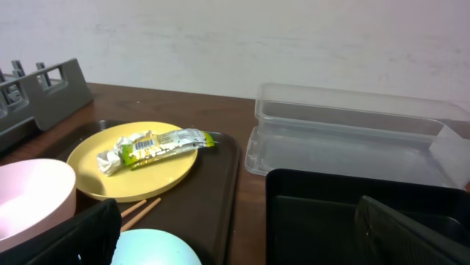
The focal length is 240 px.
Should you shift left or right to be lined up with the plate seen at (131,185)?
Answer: left
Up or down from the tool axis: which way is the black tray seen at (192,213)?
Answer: down
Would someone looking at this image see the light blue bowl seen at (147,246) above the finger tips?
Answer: no
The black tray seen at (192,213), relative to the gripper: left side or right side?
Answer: left
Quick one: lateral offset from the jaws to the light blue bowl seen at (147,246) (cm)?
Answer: left 8 centimeters
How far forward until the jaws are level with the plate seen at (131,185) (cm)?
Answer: ~20 centimeters
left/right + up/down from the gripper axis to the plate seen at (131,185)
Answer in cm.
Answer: left 14 centimeters and down 13 centimeters
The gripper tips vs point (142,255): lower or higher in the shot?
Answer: higher
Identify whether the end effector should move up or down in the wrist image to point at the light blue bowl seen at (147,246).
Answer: down
